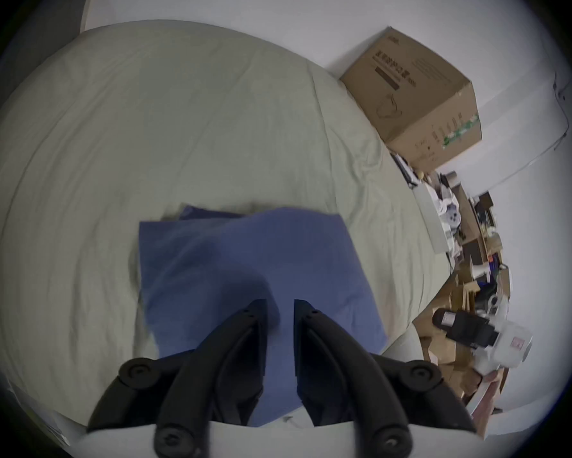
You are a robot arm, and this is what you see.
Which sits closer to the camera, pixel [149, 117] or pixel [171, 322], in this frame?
pixel [171, 322]

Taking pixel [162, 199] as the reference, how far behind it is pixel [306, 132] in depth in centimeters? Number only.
17.0

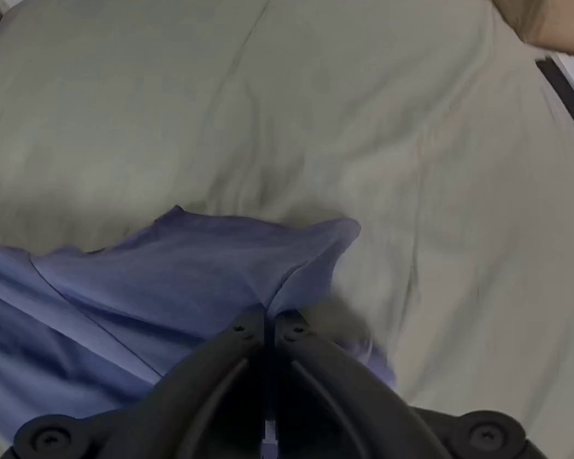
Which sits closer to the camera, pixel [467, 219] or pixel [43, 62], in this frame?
pixel [467, 219]

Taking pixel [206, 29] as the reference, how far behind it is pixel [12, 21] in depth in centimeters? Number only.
21.6

